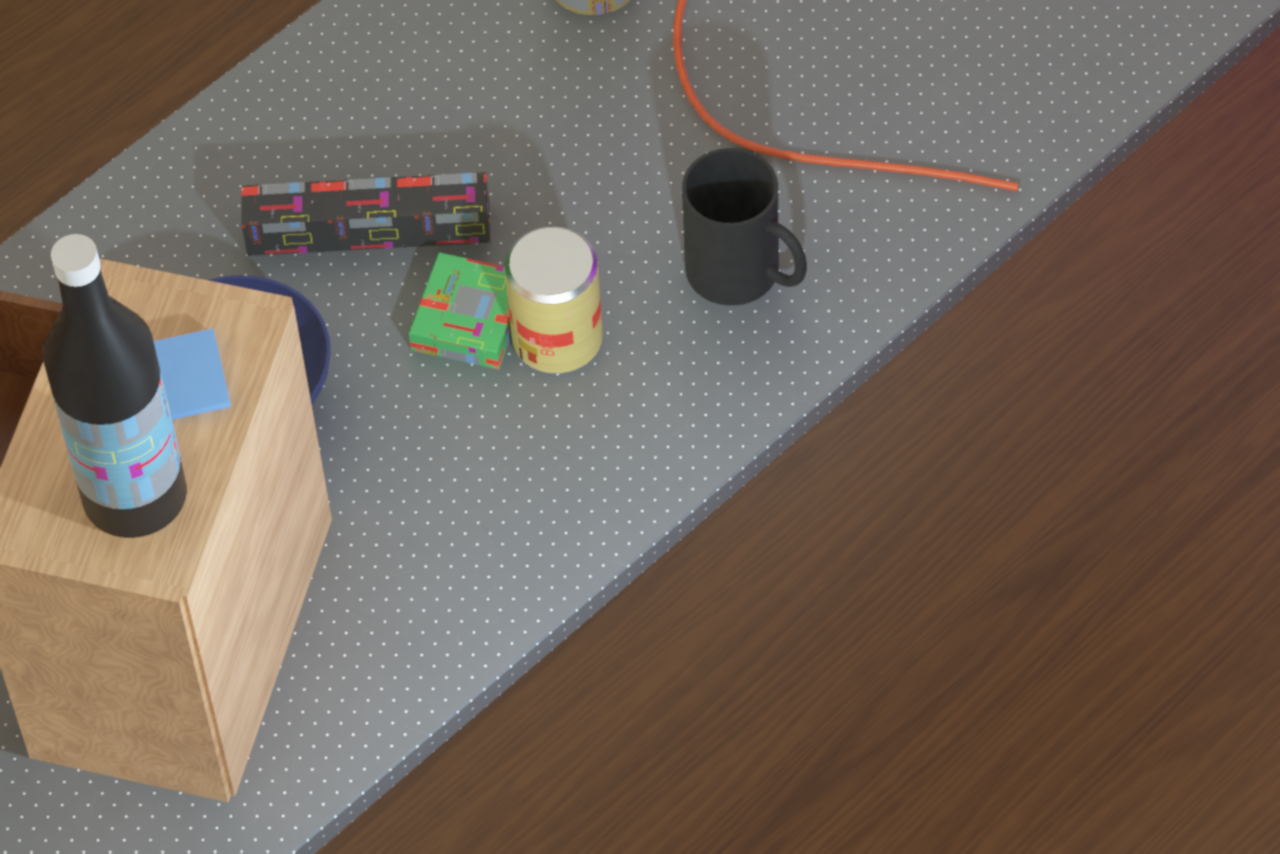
Depth estimate for the box near (x=463, y=312), please. Measure in meters. about 3.45 metres
If you measured from the camera, would pixel (x=1020, y=22) or the tile near (x=192, y=373) be closer? the tile near (x=192, y=373)
How far away does pixel (x=889, y=688) sit from the point where this was shot, in meters? about 4.35 metres
